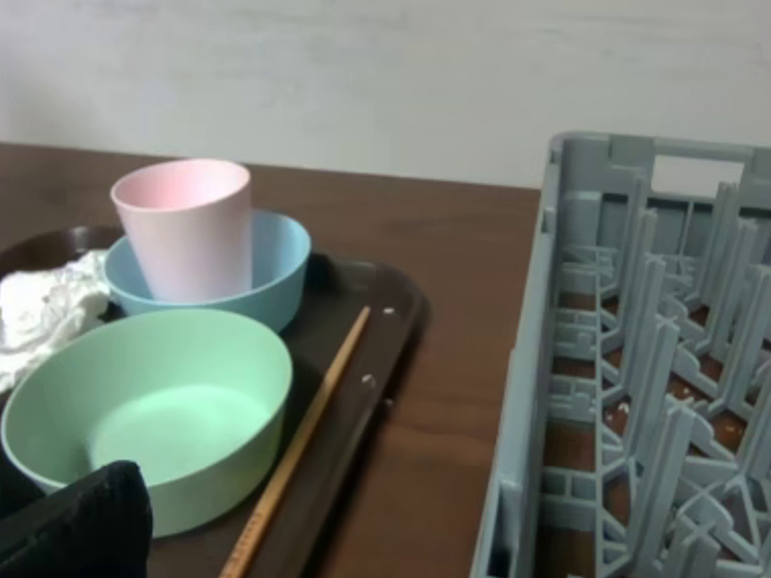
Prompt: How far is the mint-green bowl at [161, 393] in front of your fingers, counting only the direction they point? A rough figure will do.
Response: 8 inches

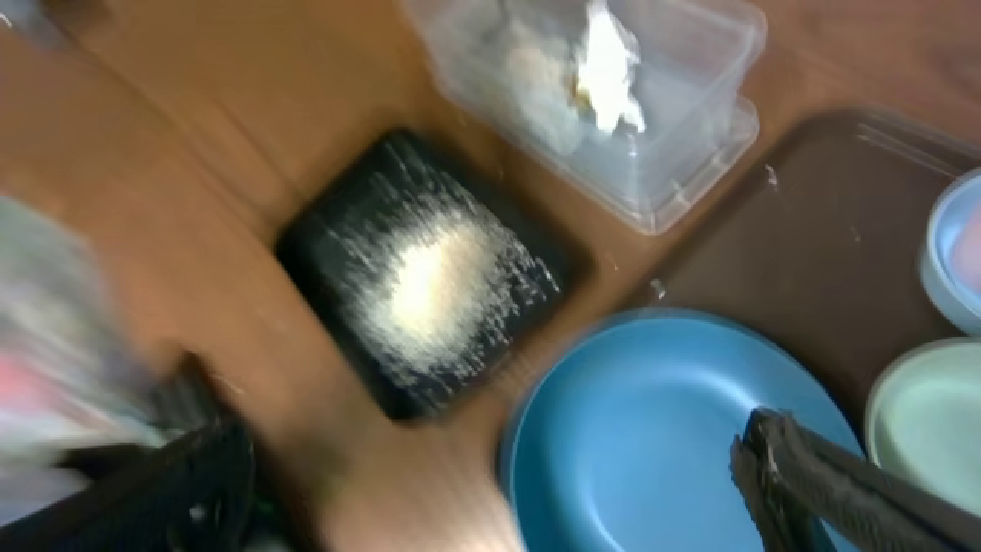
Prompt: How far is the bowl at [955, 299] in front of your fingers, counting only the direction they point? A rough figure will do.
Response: 7 inches

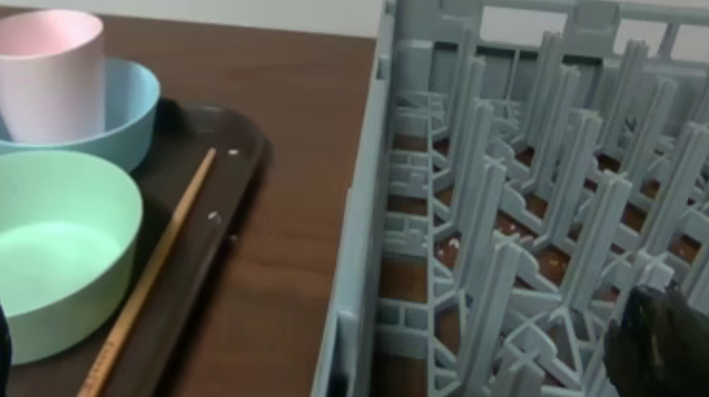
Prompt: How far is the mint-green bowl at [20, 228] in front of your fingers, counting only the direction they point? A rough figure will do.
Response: 8 inches

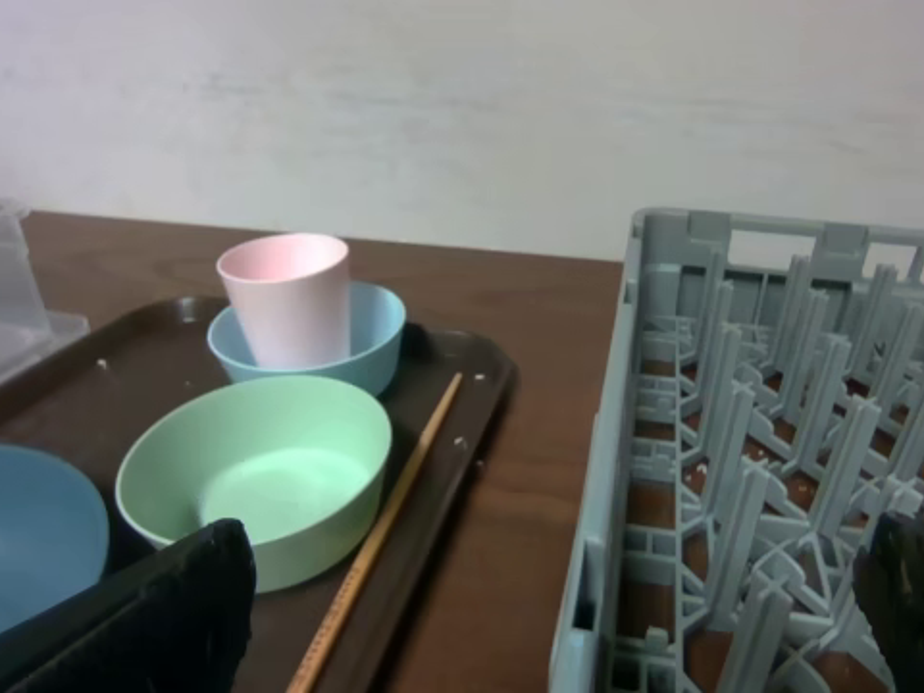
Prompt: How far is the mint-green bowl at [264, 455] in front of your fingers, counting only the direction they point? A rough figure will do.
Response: 8 inches

